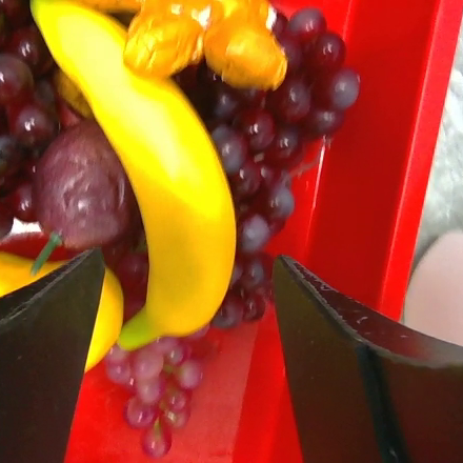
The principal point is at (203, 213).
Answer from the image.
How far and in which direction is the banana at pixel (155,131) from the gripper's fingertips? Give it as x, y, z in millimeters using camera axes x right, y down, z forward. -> (-12, -48, 1)
